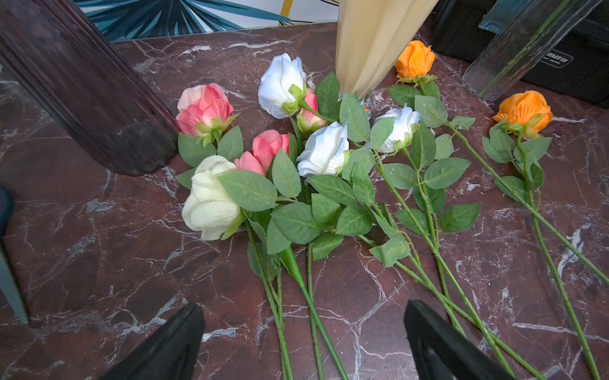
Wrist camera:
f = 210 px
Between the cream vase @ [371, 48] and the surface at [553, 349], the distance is 39.6 cm.
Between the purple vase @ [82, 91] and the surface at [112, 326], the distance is 21.5 cm.
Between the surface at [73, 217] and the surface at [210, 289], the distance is 18.7 cm.
